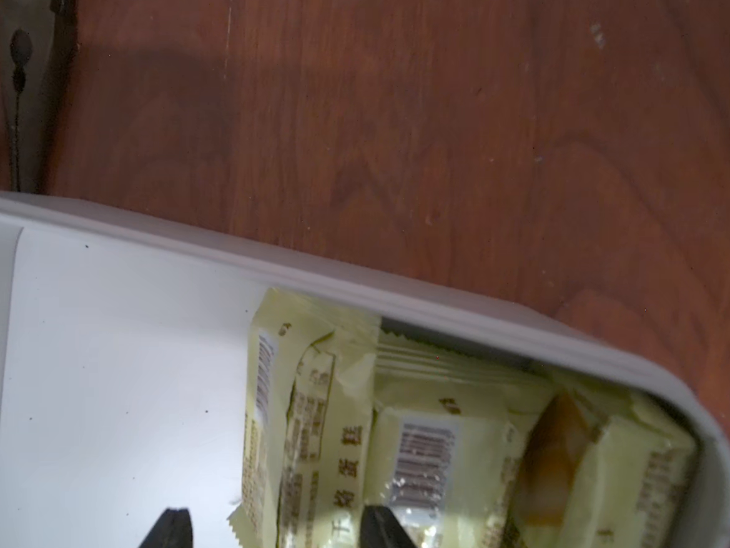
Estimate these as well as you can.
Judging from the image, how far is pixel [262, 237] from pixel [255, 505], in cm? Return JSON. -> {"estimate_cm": 7.6}
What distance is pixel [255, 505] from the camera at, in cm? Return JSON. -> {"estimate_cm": 11.4}
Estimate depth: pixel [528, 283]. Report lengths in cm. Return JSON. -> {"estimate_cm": 14.1}
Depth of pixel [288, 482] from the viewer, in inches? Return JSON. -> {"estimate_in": 3.9}
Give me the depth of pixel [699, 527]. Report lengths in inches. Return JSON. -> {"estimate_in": 3.5}
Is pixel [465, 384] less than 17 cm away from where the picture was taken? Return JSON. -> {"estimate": true}
